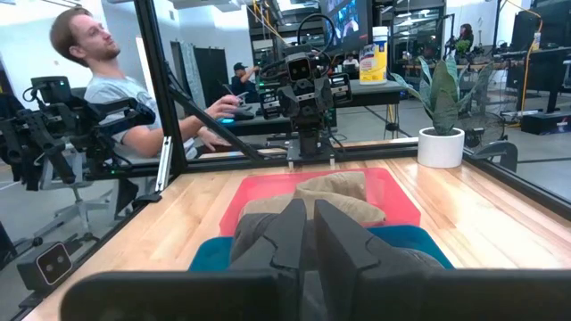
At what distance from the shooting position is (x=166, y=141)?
0.75 meters

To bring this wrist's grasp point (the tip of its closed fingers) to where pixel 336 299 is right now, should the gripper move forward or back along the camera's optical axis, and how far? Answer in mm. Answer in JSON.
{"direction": "back", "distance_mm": 30}

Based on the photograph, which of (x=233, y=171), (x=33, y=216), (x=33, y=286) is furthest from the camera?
(x=33, y=216)

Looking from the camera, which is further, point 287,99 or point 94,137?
point 94,137

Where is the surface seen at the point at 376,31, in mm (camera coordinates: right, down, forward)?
(335, -471, 1038)

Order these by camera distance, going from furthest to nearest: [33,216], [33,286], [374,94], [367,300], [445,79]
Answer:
[33,216]
[374,94]
[445,79]
[33,286]
[367,300]

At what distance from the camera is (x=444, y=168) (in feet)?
2.13

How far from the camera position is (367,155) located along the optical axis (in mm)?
755

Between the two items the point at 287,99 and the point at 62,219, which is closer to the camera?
the point at 287,99

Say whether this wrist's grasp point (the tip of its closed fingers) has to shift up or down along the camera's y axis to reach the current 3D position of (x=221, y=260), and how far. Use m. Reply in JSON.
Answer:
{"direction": "down", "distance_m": 0.093}

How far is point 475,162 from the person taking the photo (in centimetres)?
64.1

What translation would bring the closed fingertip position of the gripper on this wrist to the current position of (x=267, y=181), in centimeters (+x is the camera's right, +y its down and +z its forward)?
(-4.1, 1.8, 43.7)

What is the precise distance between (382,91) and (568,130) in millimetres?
4296

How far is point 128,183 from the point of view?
32.75 inches

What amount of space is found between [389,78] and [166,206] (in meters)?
0.97

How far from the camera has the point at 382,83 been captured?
1.11 m

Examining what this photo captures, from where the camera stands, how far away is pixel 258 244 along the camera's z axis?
2.67 inches

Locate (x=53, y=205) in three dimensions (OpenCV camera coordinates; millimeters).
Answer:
(-2079, 394, 2580)

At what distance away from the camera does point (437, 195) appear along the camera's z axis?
0.53m

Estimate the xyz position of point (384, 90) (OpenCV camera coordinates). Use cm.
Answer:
(36.9, -26.2, 105.7)

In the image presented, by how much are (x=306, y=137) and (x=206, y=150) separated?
0.36m

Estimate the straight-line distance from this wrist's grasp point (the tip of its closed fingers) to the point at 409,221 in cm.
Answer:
29.9

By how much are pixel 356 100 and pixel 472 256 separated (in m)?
0.81

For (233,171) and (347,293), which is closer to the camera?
(347,293)

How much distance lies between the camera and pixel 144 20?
65.0cm

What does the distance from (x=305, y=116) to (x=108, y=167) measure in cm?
58.8

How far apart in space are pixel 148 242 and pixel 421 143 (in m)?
0.61
